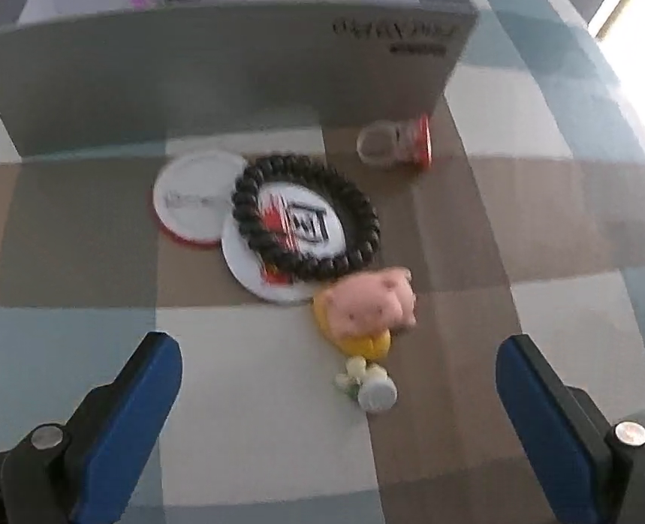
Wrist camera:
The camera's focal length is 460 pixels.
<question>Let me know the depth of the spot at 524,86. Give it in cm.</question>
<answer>Approximately 22.1 centimetres.</answer>
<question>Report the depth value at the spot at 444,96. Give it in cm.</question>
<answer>Approximately 20.6 centimetres.</answer>
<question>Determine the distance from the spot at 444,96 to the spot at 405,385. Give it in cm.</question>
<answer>Approximately 13.8 centimetres.</answer>
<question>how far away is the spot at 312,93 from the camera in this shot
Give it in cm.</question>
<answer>Approximately 16.6 centimetres.</answer>
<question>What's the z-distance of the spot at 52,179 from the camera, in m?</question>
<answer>Approximately 0.155 metres.</answer>
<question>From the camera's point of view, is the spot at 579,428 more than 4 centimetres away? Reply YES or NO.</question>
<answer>YES.</answer>
